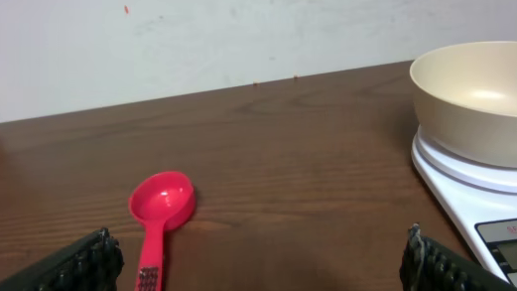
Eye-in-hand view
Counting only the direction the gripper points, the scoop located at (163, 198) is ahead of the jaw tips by 217 mm.
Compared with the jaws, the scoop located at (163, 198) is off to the left.
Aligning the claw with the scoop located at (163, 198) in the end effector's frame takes 109 mm to the left and 141 mm down.
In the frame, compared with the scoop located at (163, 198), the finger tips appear lower.
